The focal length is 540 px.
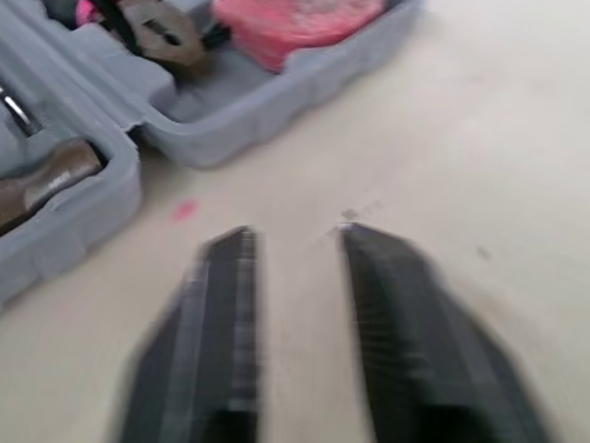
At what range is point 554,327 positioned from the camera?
0.461ft

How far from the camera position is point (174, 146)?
0.16m

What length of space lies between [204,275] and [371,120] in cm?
12.2

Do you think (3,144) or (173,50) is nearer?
(3,144)

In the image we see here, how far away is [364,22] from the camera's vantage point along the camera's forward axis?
0.19m

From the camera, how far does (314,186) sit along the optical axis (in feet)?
0.56

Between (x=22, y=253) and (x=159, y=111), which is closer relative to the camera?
(x=22, y=253)

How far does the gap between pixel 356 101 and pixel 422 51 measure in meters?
0.04

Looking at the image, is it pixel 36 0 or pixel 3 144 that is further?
pixel 36 0

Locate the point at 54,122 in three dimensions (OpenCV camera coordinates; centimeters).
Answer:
(-8.0, -3.3, 17.1)

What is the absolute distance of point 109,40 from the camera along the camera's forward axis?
192 millimetres

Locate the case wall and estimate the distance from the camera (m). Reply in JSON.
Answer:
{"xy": [221, 131], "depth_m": 0.162}

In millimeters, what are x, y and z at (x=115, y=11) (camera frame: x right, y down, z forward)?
(-68, -80, 197)

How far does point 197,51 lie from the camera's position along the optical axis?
0.614 feet

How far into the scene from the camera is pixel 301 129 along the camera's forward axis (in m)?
0.18

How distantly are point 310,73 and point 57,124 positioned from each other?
85mm

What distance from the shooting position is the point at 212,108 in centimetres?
17.8

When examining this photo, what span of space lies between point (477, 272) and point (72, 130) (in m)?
0.13
